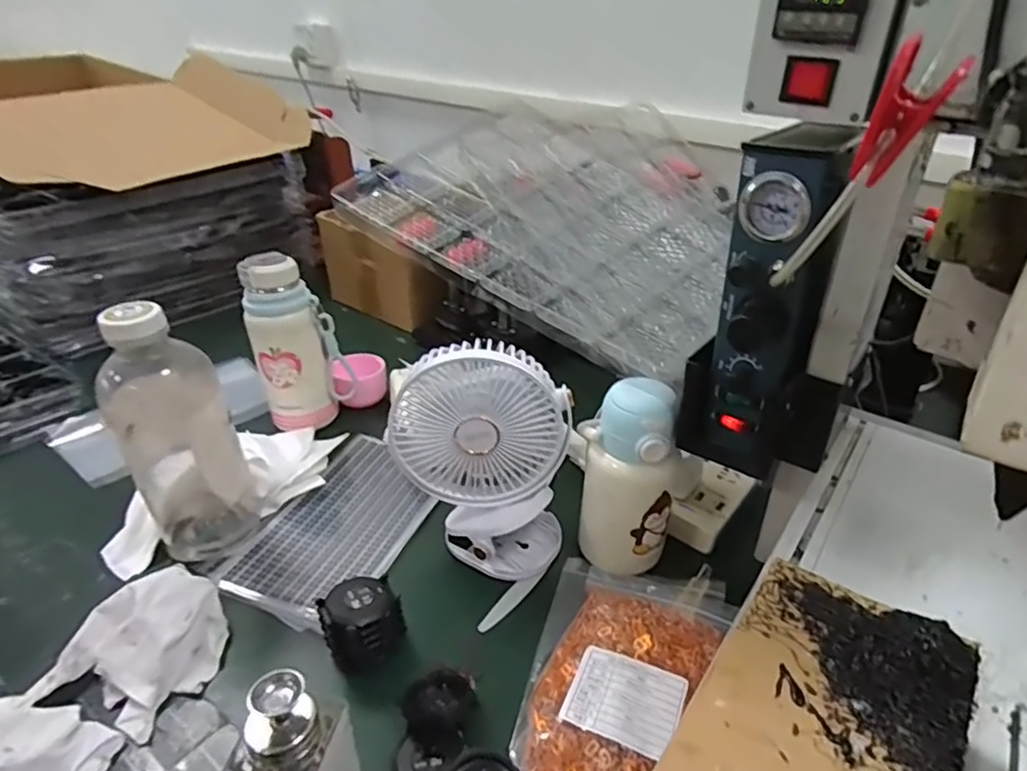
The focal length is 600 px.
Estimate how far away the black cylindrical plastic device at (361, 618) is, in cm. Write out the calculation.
Endpoints: (345, 579), (374, 669)
Physical size ≈ 7.2 cm
Apparent size = √((374 − 345)² + (669 − 579)²) = 95 px
Depth = focal length × physical size ÷ apparent size = 600 × 7.2 ÷ 95 = 45.5 cm
